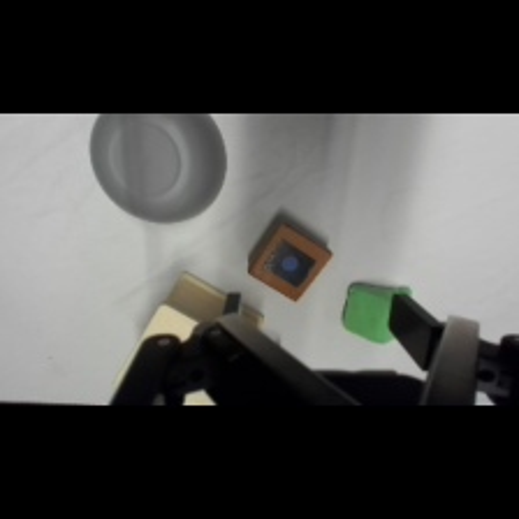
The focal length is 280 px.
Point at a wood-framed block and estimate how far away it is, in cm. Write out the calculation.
Pixel: (288, 262)
Edges: (262, 245), (314, 277)
Span in the image = √((314 - 262)² + (277 - 245)²) = 61 px
Real span ≈ 8.8 cm
Distance = focal length × real span / span in the image = 280 × 8.8 / 61 = 40.4 cm
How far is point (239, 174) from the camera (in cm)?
39.6
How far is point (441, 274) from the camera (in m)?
0.45
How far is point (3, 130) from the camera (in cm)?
37.7
